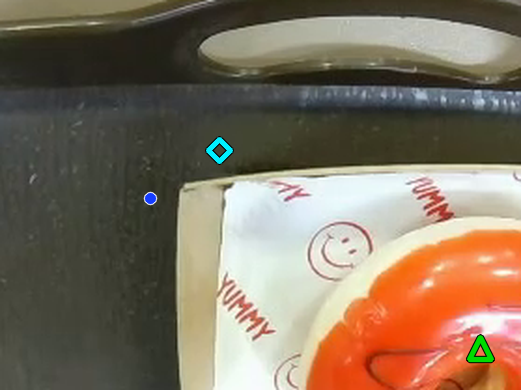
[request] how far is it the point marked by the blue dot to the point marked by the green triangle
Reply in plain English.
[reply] They're about 95 mm apart.
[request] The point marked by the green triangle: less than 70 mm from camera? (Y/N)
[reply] N
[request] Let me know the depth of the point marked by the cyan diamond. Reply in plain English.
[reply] That's 179 mm.
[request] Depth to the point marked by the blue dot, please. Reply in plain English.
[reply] Close to 183 mm.
